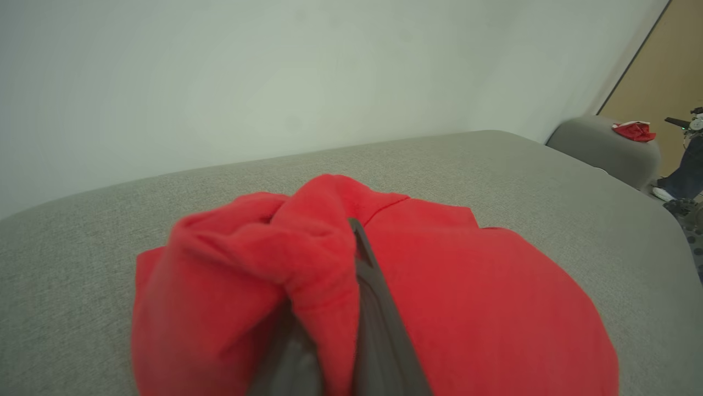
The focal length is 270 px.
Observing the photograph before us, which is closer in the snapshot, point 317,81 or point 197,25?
point 197,25

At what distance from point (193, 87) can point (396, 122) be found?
1.157 ft

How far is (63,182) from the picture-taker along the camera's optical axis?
0.900 feet

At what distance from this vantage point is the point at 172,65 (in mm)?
275

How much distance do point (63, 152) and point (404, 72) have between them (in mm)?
472

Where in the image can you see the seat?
(82, 264)

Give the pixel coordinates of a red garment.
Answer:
(467, 307)

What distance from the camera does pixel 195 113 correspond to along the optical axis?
31.6 cm

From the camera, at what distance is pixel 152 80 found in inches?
10.70

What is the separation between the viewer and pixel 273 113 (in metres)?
0.373

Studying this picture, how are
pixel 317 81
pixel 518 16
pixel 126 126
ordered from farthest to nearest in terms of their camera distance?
pixel 518 16, pixel 317 81, pixel 126 126

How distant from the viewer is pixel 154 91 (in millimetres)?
279

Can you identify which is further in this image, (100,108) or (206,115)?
(206,115)

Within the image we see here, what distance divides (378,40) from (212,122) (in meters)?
0.265

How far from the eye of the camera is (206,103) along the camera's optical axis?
317mm

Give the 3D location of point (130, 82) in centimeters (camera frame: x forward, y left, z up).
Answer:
(26.2, 22.3, 13.5)

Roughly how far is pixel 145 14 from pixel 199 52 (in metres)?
0.053

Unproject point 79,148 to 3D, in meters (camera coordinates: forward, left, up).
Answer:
(0.266, 0.283, 0.071)

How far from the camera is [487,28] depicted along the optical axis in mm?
517
